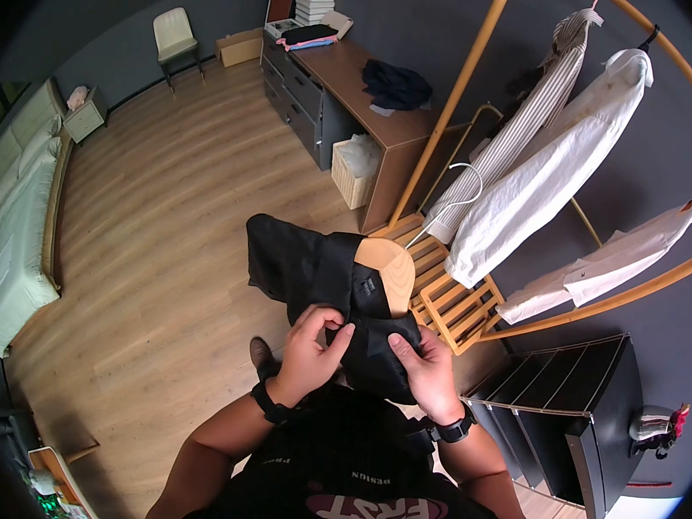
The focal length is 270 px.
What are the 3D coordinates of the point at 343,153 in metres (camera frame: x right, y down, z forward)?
(-0.014, -0.553, 1.315)

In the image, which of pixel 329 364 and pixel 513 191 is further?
pixel 513 191

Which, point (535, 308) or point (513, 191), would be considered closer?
point (513, 191)

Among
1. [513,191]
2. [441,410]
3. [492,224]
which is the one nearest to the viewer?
[441,410]

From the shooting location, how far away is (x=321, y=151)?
55.61 inches

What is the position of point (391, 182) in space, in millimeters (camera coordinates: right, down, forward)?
(198, -337, 1124)

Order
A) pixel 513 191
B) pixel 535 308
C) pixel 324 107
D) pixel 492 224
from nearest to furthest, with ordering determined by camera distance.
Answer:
pixel 513 191, pixel 492 224, pixel 535 308, pixel 324 107

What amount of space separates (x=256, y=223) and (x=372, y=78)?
93.5cm

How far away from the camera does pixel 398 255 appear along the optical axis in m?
0.33

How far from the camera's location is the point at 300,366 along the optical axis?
1.079ft

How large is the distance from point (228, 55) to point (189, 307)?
7.452 feet

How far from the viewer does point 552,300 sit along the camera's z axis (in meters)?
0.55

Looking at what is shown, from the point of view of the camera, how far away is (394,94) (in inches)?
35.70

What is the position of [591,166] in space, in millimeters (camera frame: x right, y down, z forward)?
(393, -148, 267)

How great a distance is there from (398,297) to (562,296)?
528mm

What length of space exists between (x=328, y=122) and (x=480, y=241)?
103.4cm

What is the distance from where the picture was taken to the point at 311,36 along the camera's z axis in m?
1.07

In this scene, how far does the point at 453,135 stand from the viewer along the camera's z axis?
3.215ft

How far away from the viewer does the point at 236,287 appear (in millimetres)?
1314

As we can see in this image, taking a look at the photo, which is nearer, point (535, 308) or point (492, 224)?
point (492, 224)

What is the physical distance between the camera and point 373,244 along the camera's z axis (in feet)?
1.10

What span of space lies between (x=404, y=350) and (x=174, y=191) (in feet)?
5.78

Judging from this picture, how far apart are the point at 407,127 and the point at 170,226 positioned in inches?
57.53
